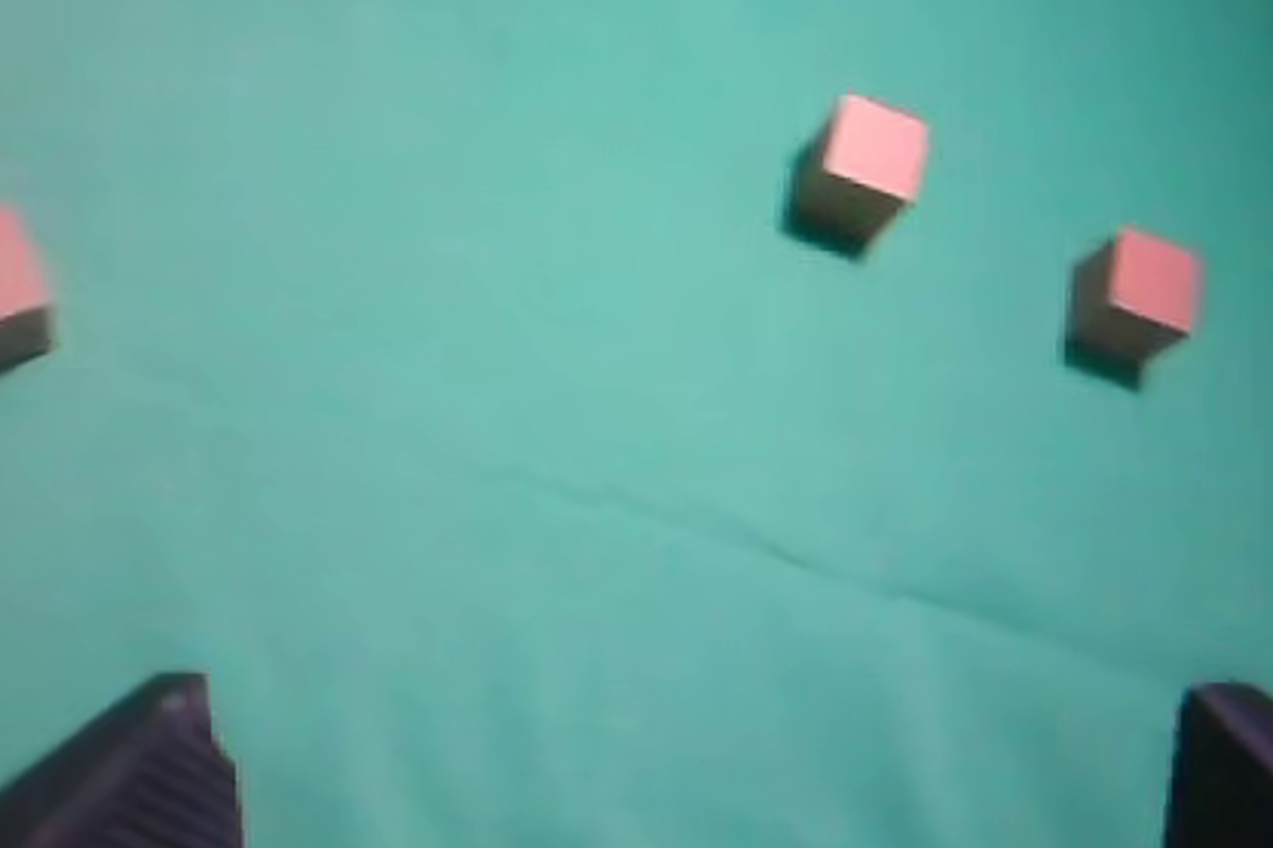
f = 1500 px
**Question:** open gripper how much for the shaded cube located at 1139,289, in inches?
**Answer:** 1.6 inches

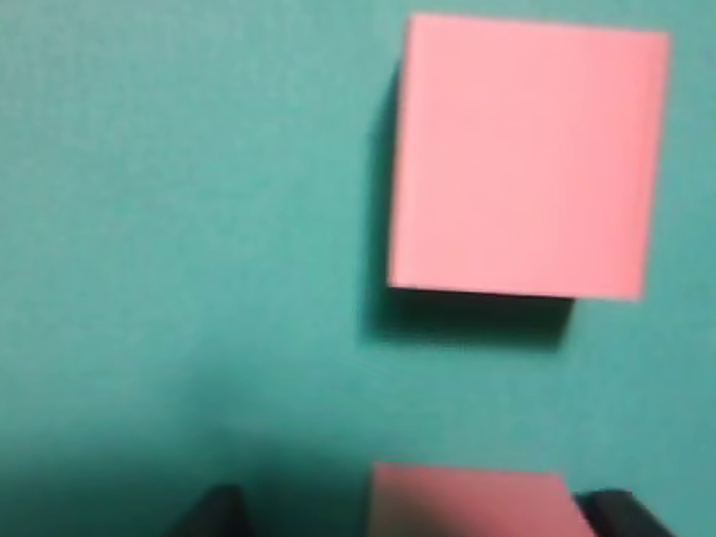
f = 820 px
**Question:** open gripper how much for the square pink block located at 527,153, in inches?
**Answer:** 1.2 inches

